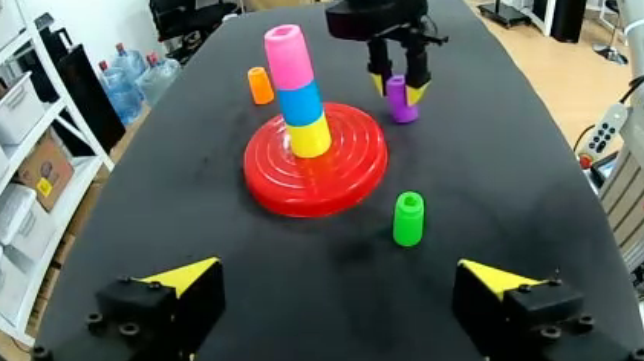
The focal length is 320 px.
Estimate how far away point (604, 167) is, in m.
0.703
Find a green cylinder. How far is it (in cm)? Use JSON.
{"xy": [409, 208], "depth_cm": 25.9}
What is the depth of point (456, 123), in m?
0.408
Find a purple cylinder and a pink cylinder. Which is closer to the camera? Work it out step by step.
Purple cylinder: at (406, 113), depth ≈ 41.1 cm
Pink cylinder: at (286, 49), depth ≈ 27.8 cm
Compare the depths: 27.8 < 41.1
Closer: pink cylinder
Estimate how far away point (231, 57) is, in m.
0.657
